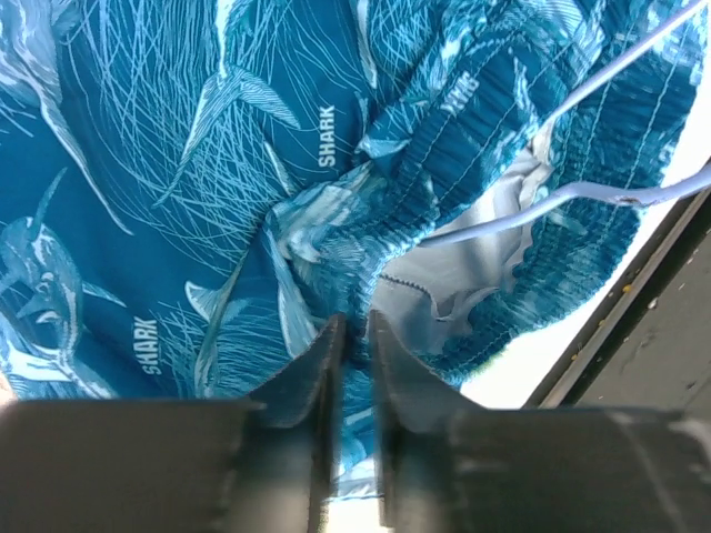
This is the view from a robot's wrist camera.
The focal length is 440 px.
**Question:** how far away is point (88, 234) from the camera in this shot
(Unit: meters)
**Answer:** The depth is 0.147 meters.

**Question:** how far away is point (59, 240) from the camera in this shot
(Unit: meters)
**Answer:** The depth is 0.147 meters.

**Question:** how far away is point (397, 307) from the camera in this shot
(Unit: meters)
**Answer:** The depth is 0.221 meters.

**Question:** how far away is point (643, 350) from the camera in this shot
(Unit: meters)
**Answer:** The depth is 0.256 meters.

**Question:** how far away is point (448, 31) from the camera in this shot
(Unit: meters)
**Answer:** The depth is 0.165 meters.

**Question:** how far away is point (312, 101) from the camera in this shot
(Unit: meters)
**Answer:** The depth is 0.174 meters.

